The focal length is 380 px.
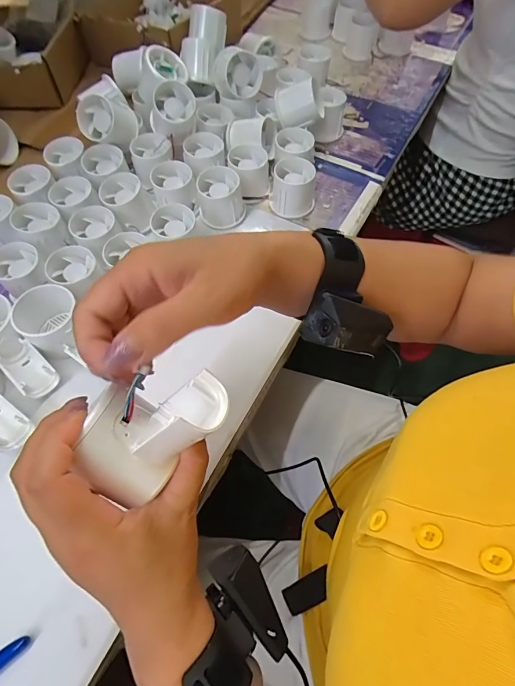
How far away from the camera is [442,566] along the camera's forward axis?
7.07 inches

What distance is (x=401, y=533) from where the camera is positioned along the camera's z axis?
0.201m

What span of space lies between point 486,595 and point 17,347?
0.417m

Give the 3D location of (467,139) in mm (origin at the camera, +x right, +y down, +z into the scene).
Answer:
(366, -354, 655)

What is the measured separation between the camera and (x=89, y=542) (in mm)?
187

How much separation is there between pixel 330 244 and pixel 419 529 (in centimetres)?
17.9

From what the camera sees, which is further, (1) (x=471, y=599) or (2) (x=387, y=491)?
(2) (x=387, y=491)

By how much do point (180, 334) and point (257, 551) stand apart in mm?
443

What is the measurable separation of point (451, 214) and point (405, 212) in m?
0.087

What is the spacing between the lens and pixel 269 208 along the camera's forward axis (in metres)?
0.489

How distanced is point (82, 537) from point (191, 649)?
0.291ft

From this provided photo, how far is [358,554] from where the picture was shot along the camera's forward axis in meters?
0.225

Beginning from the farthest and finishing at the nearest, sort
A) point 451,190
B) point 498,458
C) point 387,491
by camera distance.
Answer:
point 451,190, point 387,491, point 498,458

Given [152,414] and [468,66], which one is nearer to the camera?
[152,414]

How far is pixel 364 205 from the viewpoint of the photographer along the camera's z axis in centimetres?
49.5

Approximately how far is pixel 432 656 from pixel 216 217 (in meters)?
0.434

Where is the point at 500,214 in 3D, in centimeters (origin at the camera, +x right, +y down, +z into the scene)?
(48.7, -25.9, 75.5)

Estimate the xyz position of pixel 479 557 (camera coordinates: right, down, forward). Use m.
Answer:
(0.101, 0.097, 0.170)

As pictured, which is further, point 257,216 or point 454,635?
point 257,216

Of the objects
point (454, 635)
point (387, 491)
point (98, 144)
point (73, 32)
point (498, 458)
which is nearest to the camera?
point (454, 635)

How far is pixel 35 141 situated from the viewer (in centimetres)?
61.2

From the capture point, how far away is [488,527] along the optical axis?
0.578ft

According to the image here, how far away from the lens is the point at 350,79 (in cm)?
63.8
